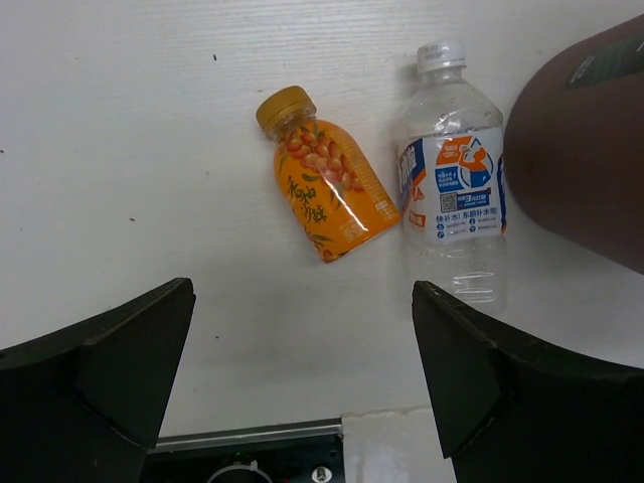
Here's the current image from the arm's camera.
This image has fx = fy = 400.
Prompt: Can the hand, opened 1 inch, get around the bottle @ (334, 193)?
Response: no

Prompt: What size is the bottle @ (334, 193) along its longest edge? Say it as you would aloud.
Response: four inches

